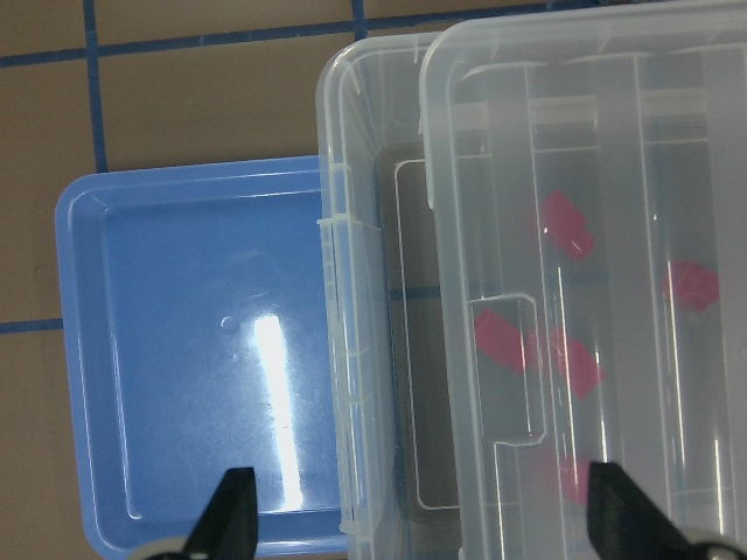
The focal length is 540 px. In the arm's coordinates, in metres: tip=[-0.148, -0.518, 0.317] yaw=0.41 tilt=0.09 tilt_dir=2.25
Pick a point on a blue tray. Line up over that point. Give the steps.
Blue tray: at (193, 285)
Where the gripper would land: (399, 339)
Offset right in the picture ≈ -0.183 m
Offset up in the picture ≈ 0.049 m
Picture right, in the arm's axes = (cos(yaw), sin(yaw)) = (cos(0.41), sin(0.41)) = (0.917, 0.399)
Picture up, in the arm's axes = (-sin(yaw), cos(yaw)) = (-0.399, 0.917)
Move = offset right · picture right + offset up · picture up = -0.183 · (0.917, 0.399) + 0.049 · (-0.399, 0.917) = (-0.187, -0.028) m
Goal = tip + move = (-0.148, -0.518) + (-0.187, -0.028) = (-0.335, -0.546) m
Distance to move = √((-0.187)² + (-0.028)²) = 0.189 m
Lined up before the move (within 0.02 m)? 0.189 ≥ 0.02, so no
